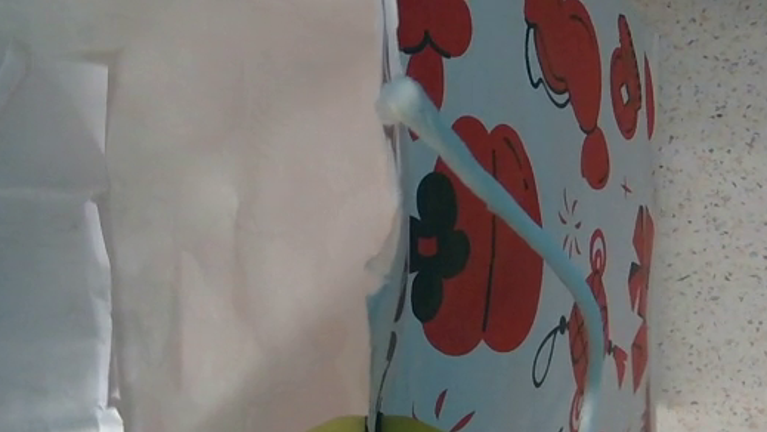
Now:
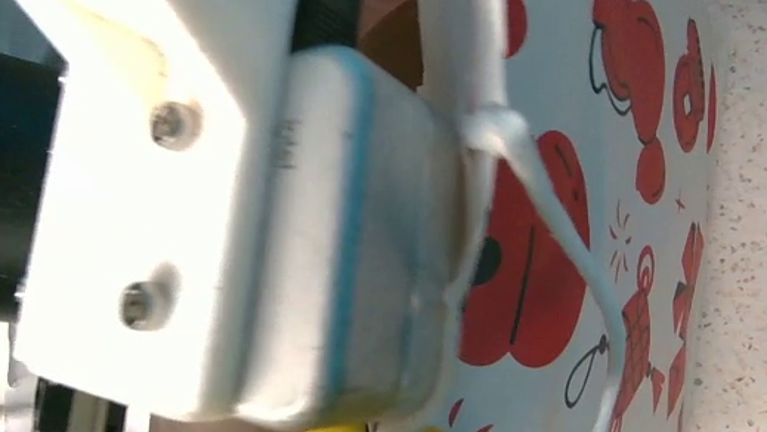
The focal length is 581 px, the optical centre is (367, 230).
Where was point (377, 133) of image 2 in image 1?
moved
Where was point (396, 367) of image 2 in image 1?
on the gripper
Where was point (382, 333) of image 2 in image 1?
on the gripper
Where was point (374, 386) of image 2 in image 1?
on the gripper
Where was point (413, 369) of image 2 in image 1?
on the gripper
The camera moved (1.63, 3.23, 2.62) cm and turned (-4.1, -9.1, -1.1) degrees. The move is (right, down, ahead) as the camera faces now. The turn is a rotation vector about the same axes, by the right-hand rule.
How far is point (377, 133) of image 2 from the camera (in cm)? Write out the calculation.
In image 1: it moved, so can't triangulate
Estimated depth ≈ 5.9 cm
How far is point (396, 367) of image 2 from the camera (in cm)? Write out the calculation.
In image 1: it moves with the camera, so can't triangulate
Estimated depth ≈ 6.6 cm
